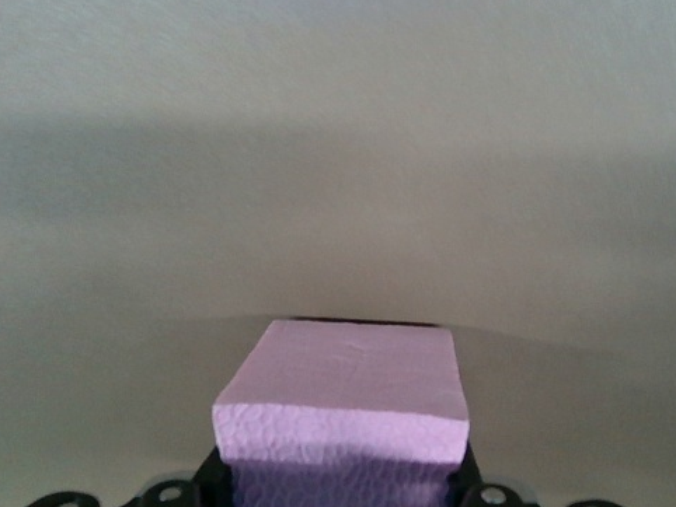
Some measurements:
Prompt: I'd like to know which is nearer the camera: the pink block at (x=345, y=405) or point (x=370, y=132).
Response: The pink block at (x=345, y=405) is nearer.

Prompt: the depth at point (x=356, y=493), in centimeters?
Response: 12.6 cm from the camera.

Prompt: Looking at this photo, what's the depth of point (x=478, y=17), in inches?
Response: It's 6.0 in away.

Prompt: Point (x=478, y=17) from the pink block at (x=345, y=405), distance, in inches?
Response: Somewhere around 4.4 in.

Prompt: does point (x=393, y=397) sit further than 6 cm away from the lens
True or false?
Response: true

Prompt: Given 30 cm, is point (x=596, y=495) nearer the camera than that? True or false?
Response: true

